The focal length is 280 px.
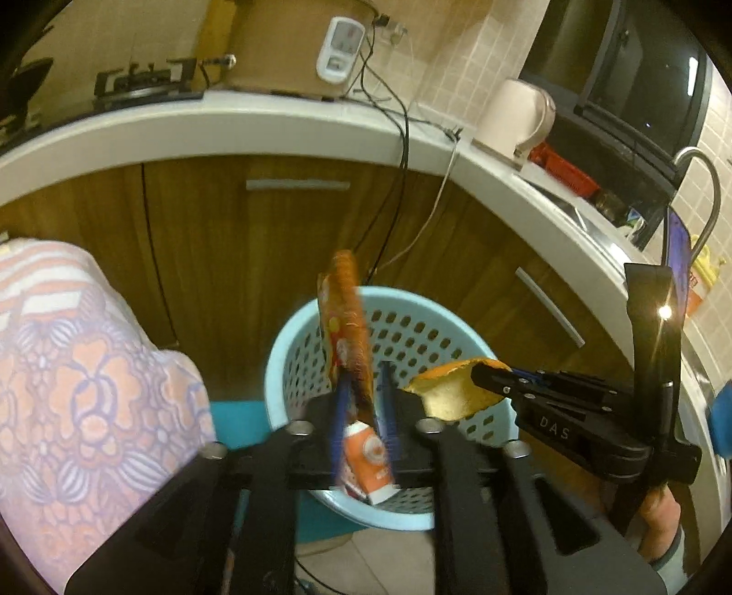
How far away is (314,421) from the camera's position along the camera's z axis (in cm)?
8.6

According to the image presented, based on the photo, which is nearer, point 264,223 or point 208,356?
point 264,223

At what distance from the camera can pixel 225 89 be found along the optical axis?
331 millimetres

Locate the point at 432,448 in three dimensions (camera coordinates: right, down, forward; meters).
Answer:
(0.019, 0.042, 0.073)

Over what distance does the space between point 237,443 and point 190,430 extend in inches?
11.11

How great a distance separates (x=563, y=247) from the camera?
285mm

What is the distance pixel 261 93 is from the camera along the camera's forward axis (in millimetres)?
340

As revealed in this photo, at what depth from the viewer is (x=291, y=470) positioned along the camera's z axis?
65 mm

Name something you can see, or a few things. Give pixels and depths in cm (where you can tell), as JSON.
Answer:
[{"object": "orange wrapper", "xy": [346, 330]}, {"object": "wooden cabinets", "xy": [238, 238], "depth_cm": 35.2}, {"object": "patterned cloth", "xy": [83, 385]}]

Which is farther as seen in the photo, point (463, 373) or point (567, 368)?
point (567, 368)

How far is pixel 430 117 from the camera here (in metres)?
0.777

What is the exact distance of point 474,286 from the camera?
0.441m

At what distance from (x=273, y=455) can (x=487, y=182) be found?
0.420 meters

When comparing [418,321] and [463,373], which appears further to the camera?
[418,321]

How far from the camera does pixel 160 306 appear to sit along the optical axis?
35.3cm

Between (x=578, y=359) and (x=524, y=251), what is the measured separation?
0.169 m

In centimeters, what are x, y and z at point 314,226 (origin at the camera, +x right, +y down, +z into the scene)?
(-7.7, -11.5, 40.1)

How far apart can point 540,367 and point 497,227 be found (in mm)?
218
